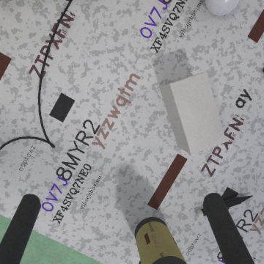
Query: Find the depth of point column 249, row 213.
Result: 15.9 inches.
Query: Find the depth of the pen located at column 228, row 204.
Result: 15.2 inches.
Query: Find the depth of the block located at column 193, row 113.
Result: 12.4 inches.
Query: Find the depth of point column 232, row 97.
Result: 14.8 inches.
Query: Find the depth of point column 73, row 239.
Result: 14.7 inches.
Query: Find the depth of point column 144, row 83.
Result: 14.1 inches.
